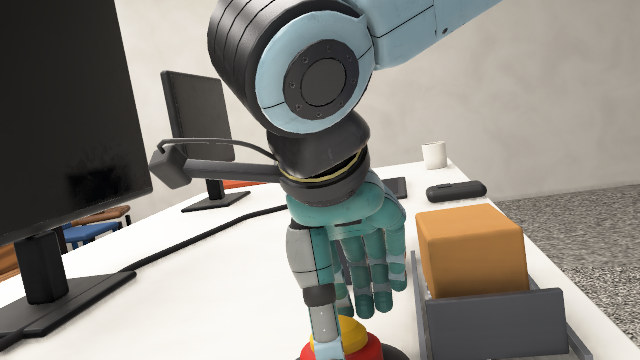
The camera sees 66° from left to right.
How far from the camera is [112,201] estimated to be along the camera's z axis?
1.016 meters

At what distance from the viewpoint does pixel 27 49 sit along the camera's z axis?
832mm

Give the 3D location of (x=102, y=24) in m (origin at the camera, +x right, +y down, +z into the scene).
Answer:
(-0.472, -0.338, 1.064)

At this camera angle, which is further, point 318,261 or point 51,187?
point 51,187

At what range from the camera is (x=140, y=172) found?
44.53 inches

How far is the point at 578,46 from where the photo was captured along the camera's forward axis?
4164 mm

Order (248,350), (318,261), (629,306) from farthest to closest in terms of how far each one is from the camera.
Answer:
(629,306) > (248,350) > (318,261)

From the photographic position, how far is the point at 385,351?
0.455 metres

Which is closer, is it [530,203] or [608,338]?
[608,338]

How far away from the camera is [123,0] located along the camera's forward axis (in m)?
4.718

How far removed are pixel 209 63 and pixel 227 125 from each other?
294.4 cm

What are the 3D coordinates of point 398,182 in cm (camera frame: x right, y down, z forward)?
(24.0, 0.8, 149.7)

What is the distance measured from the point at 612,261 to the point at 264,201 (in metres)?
2.020

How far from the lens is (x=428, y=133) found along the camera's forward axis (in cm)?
446.0

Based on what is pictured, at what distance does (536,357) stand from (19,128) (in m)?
0.802

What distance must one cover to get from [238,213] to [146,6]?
391.5 cm

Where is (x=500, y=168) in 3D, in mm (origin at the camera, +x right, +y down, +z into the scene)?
(1625, -104, 4408)

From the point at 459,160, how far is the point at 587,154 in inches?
42.67

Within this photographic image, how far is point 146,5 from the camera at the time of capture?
15.389ft

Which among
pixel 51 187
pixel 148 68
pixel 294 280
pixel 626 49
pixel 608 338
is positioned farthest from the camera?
pixel 148 68

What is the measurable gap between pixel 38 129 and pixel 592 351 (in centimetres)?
85.6

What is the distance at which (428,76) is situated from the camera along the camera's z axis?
4.387m

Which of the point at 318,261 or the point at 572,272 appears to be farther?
the point at 572,272
